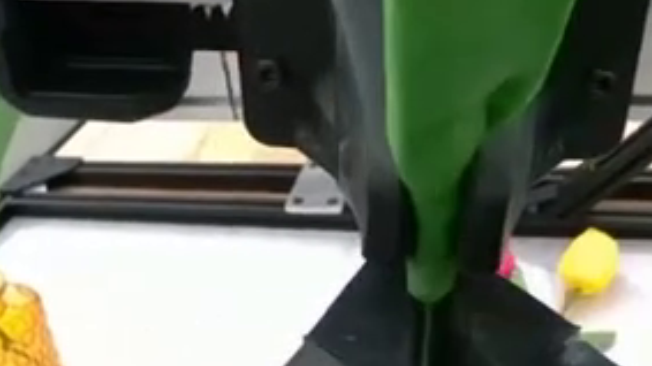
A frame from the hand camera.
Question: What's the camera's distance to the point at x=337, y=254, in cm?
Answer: about 61.7 cm

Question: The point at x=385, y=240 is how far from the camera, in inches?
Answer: about 3.7 in

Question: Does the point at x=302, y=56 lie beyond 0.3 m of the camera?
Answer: no

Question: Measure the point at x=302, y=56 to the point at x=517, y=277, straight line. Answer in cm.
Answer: about 45.7 cm

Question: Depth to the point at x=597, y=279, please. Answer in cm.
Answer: about 52.0 cm

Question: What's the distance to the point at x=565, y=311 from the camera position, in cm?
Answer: about 52.6 cm

